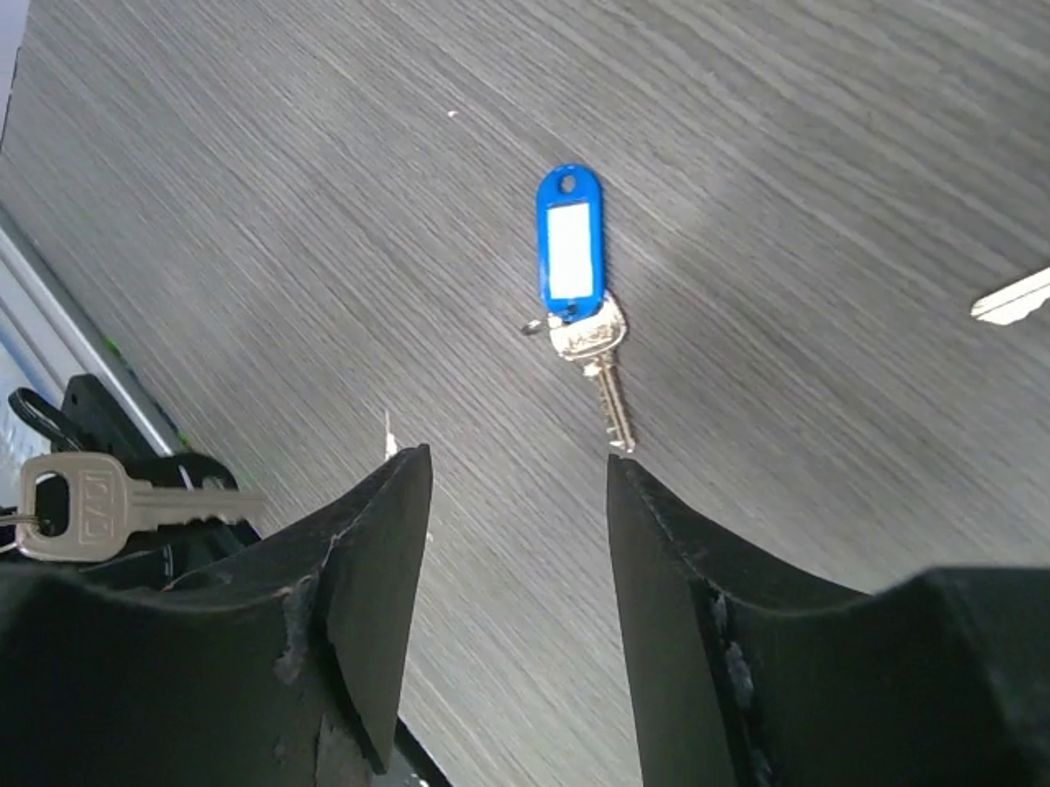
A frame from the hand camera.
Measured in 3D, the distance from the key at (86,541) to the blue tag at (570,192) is twenty-four centimetres.
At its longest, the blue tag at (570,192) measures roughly five centimetres.
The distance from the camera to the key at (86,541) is twenty-six centimetres.
